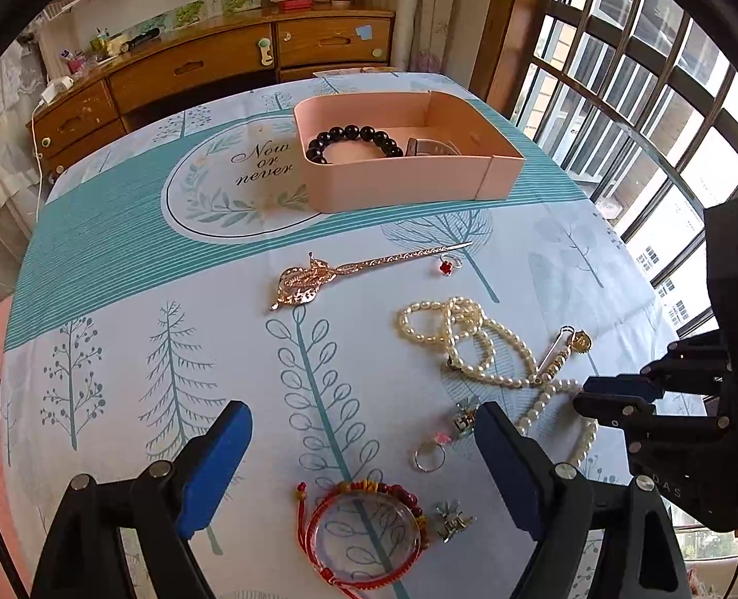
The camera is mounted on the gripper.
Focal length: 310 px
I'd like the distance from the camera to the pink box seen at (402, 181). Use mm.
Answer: 222
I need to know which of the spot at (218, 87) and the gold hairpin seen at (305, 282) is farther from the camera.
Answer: spot at (218, 87)
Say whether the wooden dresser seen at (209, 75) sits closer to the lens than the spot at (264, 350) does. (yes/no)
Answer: no
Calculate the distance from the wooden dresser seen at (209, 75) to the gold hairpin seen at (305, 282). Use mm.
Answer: 875
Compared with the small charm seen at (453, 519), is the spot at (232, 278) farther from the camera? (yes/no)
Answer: yes
